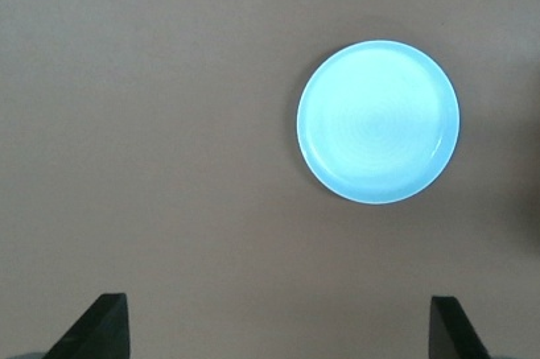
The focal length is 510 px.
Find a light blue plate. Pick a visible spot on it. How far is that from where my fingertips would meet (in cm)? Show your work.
Where the fingertips would meet: pixel (278, 324), depth ≈ 16.4 cm
Light blue plate: pixel (378, 111), depth ≈ 59.2 cm
Forward = object depth - fingertip depth = 59.2 - 16.4 = 42.8 cm
Right of the fingertips ≈ 8.8 cm
Down from the fingertips ≈ -8.5 cm
Distance = sqrt(forward^2 + right^2 + down^2) = sqrt(42.8^2 + 8.8^2 + (-8.5)^2) = 44.5 cm
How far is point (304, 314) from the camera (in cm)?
62.0
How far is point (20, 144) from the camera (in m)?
0.570
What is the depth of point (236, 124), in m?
0.586
